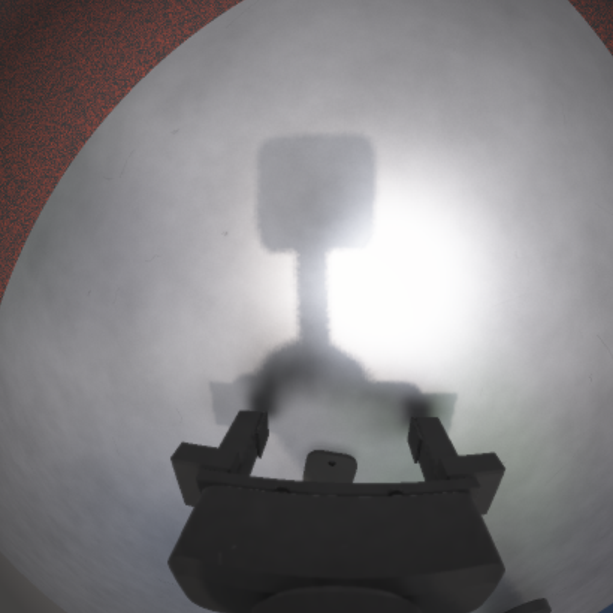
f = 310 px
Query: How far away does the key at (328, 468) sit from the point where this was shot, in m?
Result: 0.144 m
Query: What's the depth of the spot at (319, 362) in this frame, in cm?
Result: 13.6 cm
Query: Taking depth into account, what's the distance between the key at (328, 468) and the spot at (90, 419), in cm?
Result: 15.9 cm
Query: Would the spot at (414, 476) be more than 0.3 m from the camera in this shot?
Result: no
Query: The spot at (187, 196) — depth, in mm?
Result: 128 mm
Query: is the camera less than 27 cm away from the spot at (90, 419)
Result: yes
